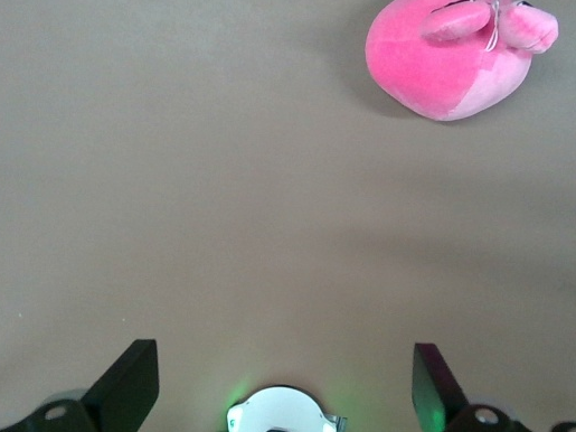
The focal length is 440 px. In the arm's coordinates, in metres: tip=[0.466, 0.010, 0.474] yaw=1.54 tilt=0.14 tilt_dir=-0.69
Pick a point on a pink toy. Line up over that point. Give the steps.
Pink toy: pixel (450, 49)
Spot straight below the gripper: (332, 186)
Error right in the picture ~ 0.125 m
Error up in the picture ~ 0.160 m
Picture right, in the arm's axes = (cos(yaw), sin(yaw)) = (cos(1.54), sin(1.54)) = (0.031, 1.000)
Picture up, in the arm's axes = (-sin(yaw), cos(yaw)) = (-1.000, 0.031)
Move = error right * picture right + error up * picture up = 0.125 * (0.031, 1.000) + 0.160 * (-1.000, 0.031) = (-0.156, 0.130) m
Goal = tip + move = (0.466, 0.010) + (-0.156, 0.130) = (0.310, 0.140) m
Distance to move = sqrt((-0.156)**2 + 0.130**2) = 0.203 m
Lined up already (within 0.02 m)? 0.203 >= 0.02, so no
